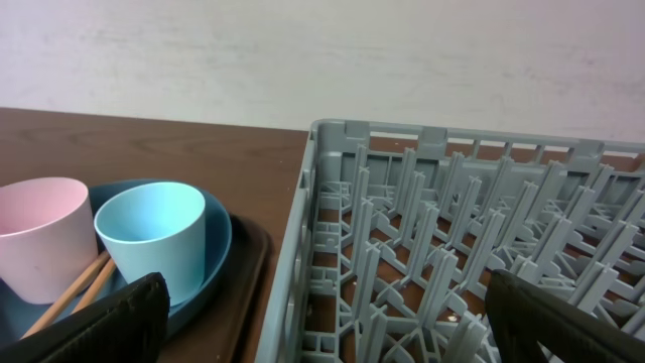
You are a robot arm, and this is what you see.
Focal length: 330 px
Input: What is the fingertip distance to the light blue cup seen at (148, 221)? Give it in mm.
Output: Roughly 235 mm.
Input: Looking at the image, how far left or right of the fingertips is the pink cup seen at (47, 237)? Give it in mm.
Output: Left 191 mm.
Input: If I'm the end effector, what's the offset to the brown tray seen at (205, 342) from my fingertips? Give it in mm.
Output: Left 87 mm / down 143 mm / forward 101 mm.
Input: how far is the pink cup seen at (47, 237) in front of gripper along the direction its pointing
Give it in mm.
Output: Roughly 117 mm.
